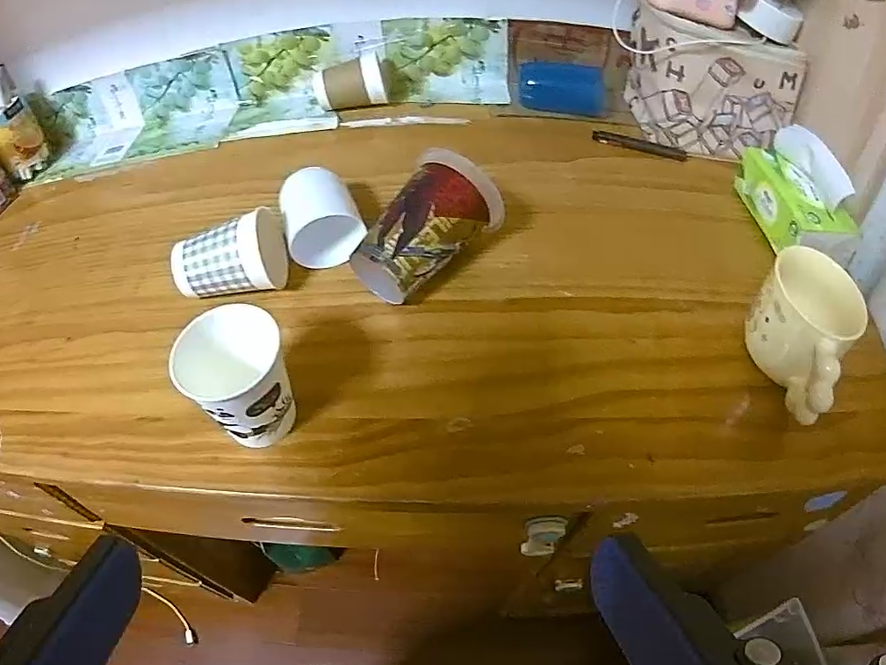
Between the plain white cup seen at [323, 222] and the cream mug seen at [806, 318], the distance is 383mm.
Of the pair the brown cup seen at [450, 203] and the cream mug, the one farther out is the brown cup.
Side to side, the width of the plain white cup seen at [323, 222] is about 62mm.
